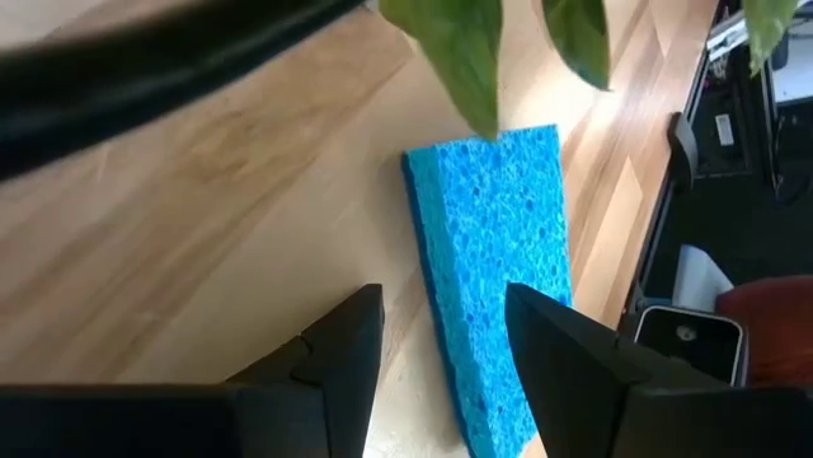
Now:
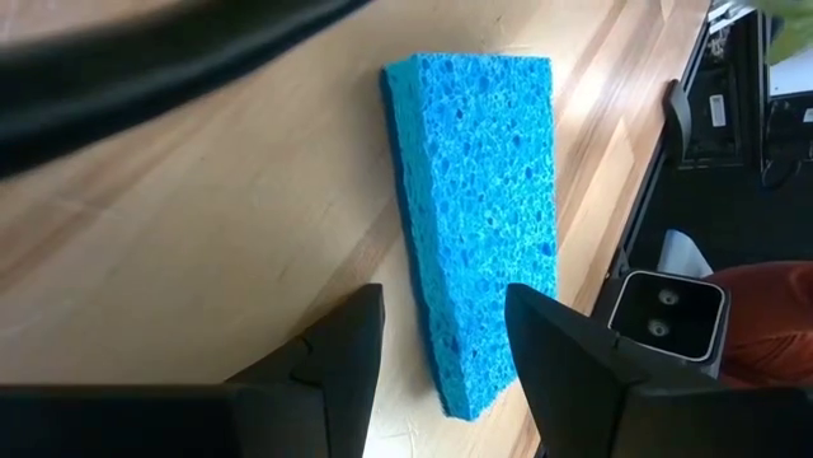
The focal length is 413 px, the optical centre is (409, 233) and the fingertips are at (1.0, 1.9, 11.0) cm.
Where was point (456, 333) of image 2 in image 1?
[482, 392]
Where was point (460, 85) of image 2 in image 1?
[475, 165]
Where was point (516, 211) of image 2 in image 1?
[532, 270]
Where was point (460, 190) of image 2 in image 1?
[480, 259]
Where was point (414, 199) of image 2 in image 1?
[437, 269]
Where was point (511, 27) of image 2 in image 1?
[518, 99]
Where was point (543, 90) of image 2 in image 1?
[551, 155]
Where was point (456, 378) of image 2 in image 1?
[484, 435]
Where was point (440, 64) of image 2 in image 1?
[456, 150]
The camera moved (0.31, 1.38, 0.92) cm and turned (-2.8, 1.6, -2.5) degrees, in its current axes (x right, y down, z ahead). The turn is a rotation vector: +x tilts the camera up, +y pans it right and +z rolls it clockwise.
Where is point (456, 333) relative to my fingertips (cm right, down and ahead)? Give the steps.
Match in image 1: (482, 392)
Lens distortion: small
With the camera's turn undone = (482, 392) rotated by (2.8, -1.6, 2.5) degrees = (463, 371)
Shift in y = 371 - 333 = 38 px
Pixels from centre = 371 - 233 = 138 px
Depth = (focal length * move down - pixels from centre * move ahead) / shift = (413 * 1.38 - 138 * 0.92) / 38 = (569.94 - 126.96) / 38 = 442.98 / 38 = 11.7 cm
Right of the camera = (x - centre x) * depth / focal length = (456 - 409) * 11.7 / 413 = 1.3 cm
Down from the camera = (y - centre y) * depth / focal length = (333 - 233) * 11.7 / 413 = 2.8 cm
From the fingertips = (right, down, depth) - fingertips = (1.3, 2.8, 11.7) - (1.0, 1.9, 11.0) = (0.3, 0.9, 0.7) cm
If I closed now, would that point be between the fingertips? maybe
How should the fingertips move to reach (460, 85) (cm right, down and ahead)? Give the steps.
Match in image 1: (475, 165)
Lens distortion: small
With the camera's turn undone = (475, 165) rotated by (2.8, -1.6, 2.5) degrees = (467, 147)
Shift in y = 147 - 85 = 62 px
Pixels from centre = 147 - 233 = -86 px
Depth = (focal length * move down - pixels from centre * move ahead) / shift = (413 * 1.38 - (-86) * 0.92) / 62 = (569.94 - (-79.12)) / 62 = 649.06 / 62 = 10.5 cm
Right of the camera = (x - centre x) * depth / focal length = (460 - 409) * 10.5 / 413 = 1.3 cm
Down from the camera = (y - centre y) * depth / focal length = (85 - 233) * 10.5 / 413 = -3.8 cm
From the fingertips = (right, down, depth) - fingertips = (1.3, -3.8, 10.5) - (1.0, 1.9, 11.0) = (0.3, -5.7, -0.5) cm
If I closed now, would that point be between the fingertips? no
